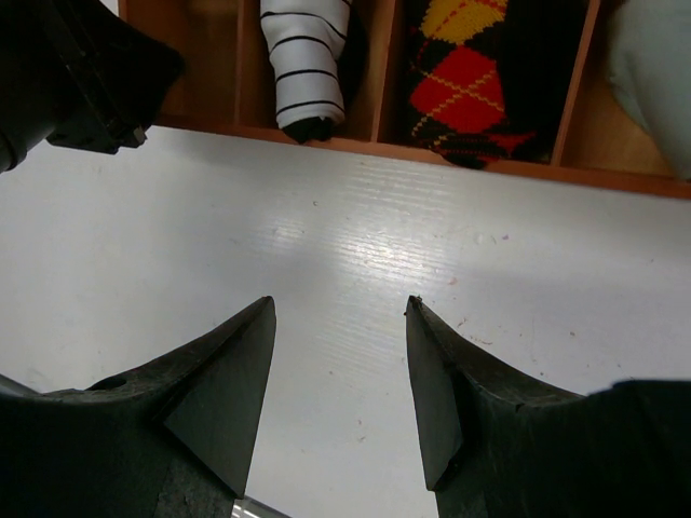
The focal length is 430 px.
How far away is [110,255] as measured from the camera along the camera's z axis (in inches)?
14.83

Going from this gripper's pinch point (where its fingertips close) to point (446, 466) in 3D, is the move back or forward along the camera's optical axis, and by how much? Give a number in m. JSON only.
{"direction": "back", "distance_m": 0.068}

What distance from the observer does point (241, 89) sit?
0.773 feet

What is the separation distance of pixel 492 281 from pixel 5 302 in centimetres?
51.5

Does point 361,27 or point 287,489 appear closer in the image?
point 361,27

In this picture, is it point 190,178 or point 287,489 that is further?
point 287,489

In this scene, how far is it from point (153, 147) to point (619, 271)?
0.326 metres

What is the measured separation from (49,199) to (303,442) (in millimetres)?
322

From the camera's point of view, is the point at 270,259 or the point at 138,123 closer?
the point at 138,123

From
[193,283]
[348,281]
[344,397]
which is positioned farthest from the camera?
[193,283]

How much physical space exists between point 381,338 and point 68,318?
338mm

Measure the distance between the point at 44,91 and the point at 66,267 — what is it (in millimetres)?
269

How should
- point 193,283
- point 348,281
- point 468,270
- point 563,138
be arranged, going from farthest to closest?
point 193,283 → point 348,281 → point 468,270 → point 563,138

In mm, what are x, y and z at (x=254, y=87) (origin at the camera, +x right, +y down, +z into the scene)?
(-57, -97, 242)

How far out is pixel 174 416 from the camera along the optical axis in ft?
0.226

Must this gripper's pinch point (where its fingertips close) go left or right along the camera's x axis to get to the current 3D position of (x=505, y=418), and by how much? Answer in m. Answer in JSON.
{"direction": "right", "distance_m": 0.023}

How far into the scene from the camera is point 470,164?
190 millimetres

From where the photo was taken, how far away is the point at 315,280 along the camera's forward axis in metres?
0.299

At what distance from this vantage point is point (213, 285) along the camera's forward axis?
337 millimetres

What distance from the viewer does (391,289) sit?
0.278m

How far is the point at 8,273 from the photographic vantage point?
17.69 inches

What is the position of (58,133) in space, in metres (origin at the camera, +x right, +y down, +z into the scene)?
(-0.161, -0.067, 0.229)

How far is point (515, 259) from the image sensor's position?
24.3 cm

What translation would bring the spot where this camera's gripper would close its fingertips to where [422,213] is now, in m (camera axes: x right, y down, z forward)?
(0.047, -0.045, 0.108)

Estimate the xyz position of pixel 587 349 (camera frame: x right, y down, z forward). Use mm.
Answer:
(133, 53, 240)

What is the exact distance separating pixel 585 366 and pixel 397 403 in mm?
123

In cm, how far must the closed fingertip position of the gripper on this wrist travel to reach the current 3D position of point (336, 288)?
14.5
